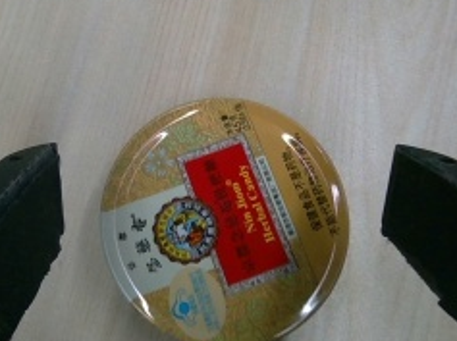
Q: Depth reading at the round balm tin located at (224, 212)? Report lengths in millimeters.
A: 117
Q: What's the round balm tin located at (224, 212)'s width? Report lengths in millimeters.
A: 69
